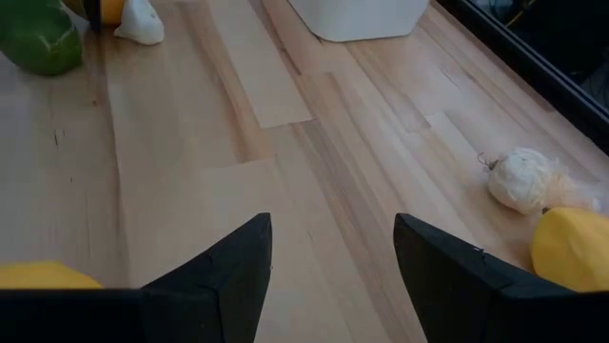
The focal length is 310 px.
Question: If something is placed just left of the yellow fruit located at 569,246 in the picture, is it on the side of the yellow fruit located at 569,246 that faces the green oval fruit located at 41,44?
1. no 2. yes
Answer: 2.

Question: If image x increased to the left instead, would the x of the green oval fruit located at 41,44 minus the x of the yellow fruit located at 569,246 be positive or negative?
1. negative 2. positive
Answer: 2.

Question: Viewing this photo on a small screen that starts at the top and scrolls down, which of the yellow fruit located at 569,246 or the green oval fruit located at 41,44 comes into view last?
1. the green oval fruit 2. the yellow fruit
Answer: 2.

